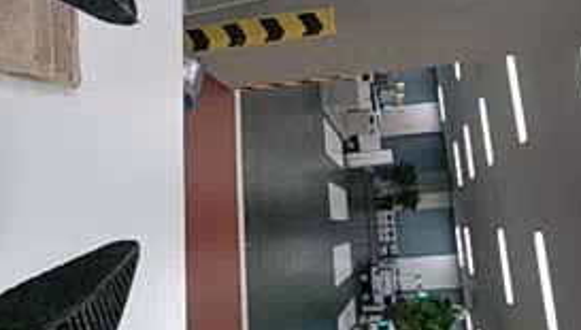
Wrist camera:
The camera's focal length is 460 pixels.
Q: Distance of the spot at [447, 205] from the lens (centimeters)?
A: 1218.1 centimeters.
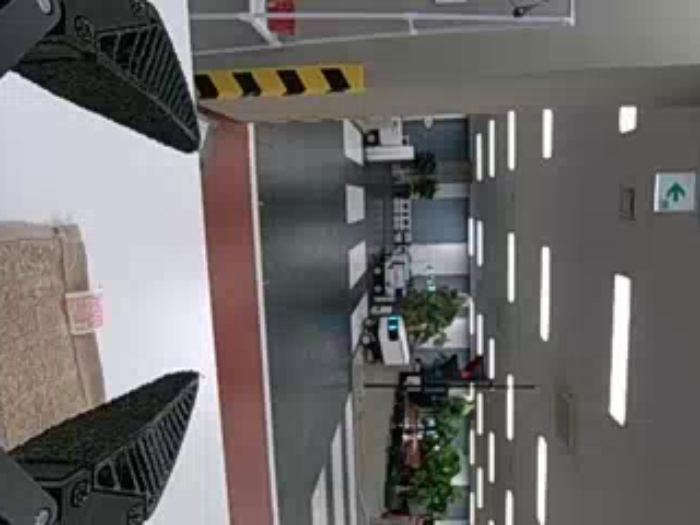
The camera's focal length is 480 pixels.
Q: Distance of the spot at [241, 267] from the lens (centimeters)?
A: 284.5 centimeters.
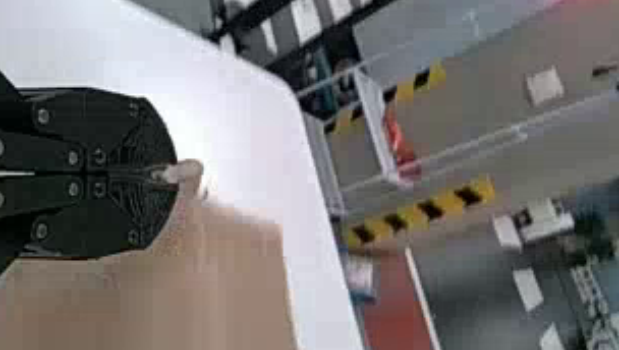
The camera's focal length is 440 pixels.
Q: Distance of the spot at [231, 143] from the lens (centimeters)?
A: 48.4 centimeters.
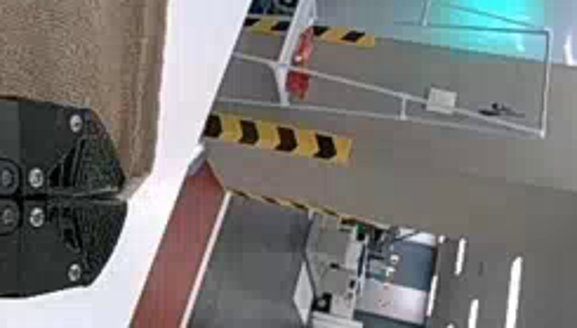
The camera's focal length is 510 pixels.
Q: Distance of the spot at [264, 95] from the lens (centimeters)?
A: 247.8 centimeters.
